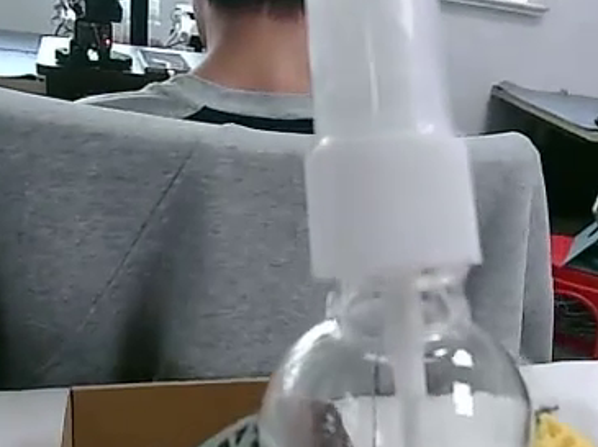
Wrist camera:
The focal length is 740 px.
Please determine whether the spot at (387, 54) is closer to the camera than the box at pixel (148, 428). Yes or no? Yes
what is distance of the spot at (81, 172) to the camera About 515mm
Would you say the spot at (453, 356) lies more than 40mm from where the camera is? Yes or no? Yes
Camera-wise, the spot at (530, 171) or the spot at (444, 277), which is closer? The spot at (444, 277)
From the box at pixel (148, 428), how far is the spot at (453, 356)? About 385mm
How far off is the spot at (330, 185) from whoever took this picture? About 105mm
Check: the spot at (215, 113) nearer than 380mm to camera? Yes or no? No
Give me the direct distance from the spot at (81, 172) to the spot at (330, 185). About 437mm
